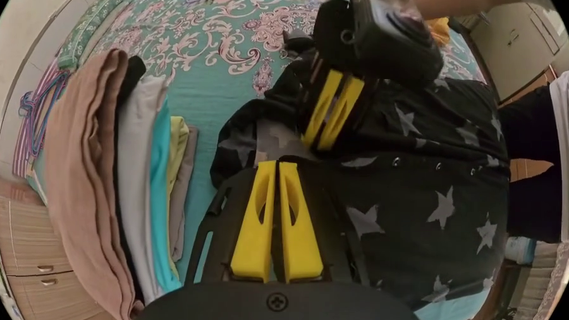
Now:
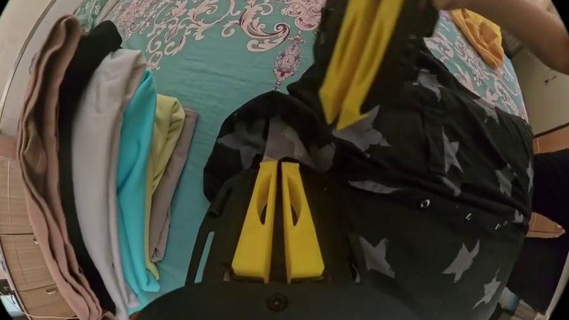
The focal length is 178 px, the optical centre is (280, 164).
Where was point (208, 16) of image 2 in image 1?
[191, 49]
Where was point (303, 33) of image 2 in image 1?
[271, 54]
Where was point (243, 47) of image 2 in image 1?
[225, 72]
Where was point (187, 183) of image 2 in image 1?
[196, 186]
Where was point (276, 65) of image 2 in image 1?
[254, 82]
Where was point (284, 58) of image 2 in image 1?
[260, 76]
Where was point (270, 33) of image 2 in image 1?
[245, 57]
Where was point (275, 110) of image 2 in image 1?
[259, 112]
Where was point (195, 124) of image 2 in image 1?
[196, 138]
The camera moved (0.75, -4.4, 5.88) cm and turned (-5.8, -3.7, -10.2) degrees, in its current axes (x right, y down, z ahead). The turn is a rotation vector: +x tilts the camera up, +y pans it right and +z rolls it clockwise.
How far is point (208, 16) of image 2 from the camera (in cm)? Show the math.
Match in image 1: (191, 49)
Lens distortion: too large to triangulate
Estimated depth ≈ 27.7 cm
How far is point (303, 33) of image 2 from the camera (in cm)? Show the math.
Match in image 1: (271, 54)
Lens distortion: too large to triangulate
Estimated depth ≈ 24.9 cm
